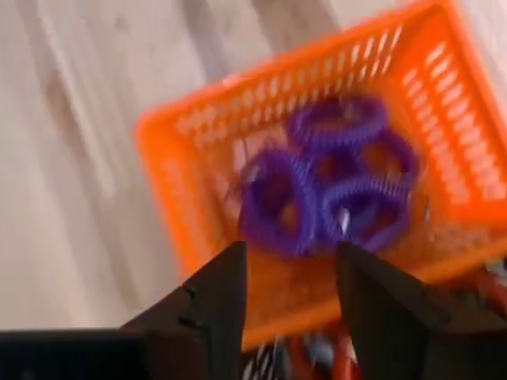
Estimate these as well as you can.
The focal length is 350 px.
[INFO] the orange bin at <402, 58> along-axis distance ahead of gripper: 0.102 metres.
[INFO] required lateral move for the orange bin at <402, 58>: Right.
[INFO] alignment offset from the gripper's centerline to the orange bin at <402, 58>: Right: 0.064 metres; up: 0.058 metres.
